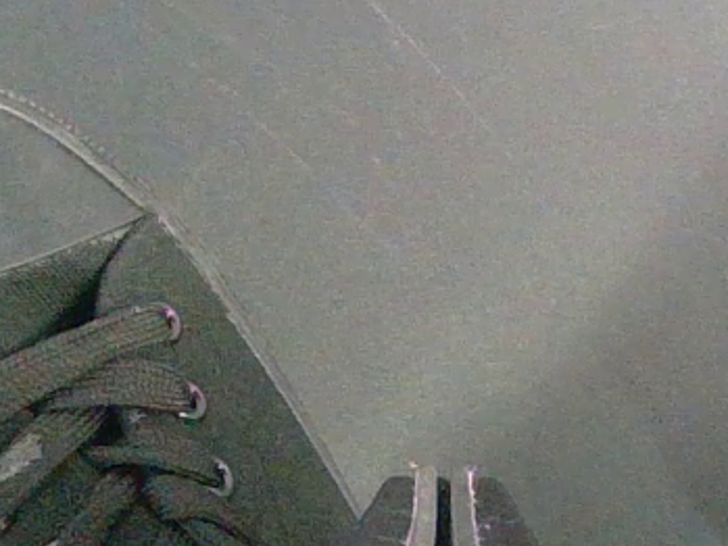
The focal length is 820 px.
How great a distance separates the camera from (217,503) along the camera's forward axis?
0.149m

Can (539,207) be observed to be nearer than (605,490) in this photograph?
No

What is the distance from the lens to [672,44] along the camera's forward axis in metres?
0.351

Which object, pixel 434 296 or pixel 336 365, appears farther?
pixel 434 296

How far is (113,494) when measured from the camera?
14.3 centimetres

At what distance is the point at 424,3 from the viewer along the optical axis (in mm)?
293

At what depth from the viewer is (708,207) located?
31.7cm

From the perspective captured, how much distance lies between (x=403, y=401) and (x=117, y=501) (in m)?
0.100

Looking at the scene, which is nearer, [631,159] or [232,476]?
[232,476]

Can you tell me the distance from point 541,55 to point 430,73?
0.182ft

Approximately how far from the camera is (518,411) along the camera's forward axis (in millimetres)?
242

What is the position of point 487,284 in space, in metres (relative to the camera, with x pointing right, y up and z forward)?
(0.039, -0.003, 0.255)

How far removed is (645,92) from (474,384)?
0.164 meters

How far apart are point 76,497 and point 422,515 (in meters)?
0.083

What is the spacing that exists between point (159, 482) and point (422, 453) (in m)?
0.094

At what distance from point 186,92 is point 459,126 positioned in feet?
0.303

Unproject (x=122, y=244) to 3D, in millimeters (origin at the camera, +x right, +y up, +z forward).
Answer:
(-48, 6, 167)

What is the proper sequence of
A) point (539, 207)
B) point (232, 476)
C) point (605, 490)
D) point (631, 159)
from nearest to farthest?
point (232, 476)
point (605, 490)
point (539, 207)
point (631, 159)

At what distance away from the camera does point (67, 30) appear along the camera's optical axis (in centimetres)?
22.9

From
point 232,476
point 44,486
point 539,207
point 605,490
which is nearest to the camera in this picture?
point 44,486

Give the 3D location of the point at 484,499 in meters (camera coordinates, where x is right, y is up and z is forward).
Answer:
(0.013, -0.023, 0.084)

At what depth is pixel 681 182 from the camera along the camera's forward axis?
0.315m

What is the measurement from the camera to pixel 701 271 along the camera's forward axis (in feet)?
0.985
